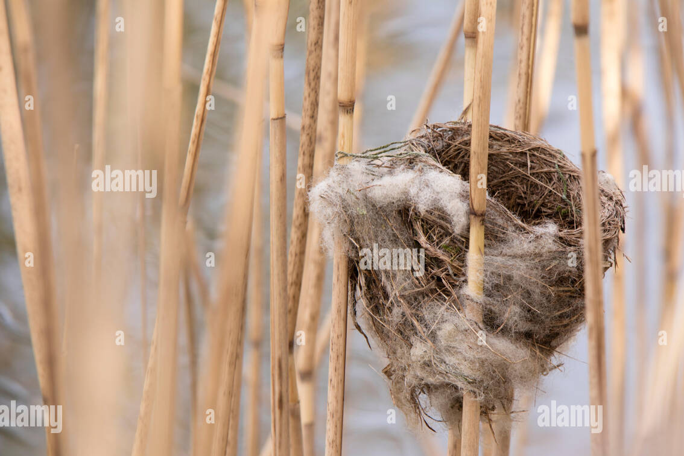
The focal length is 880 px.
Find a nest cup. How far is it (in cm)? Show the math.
Pixel: (434, 252)
Edges: (434, 125), (491, 419)
Size in pixels = sqrt((491 - 434)**2 + (419 - 125)**2) = 299 px
Physical size ~ 10.5 cm
Distance = focal length * physical size / size in pixels = 880 * 10.5 / 299 = 30.9 cm
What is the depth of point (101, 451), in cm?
30.3
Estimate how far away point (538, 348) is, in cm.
31.9
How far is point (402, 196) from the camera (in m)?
0.299
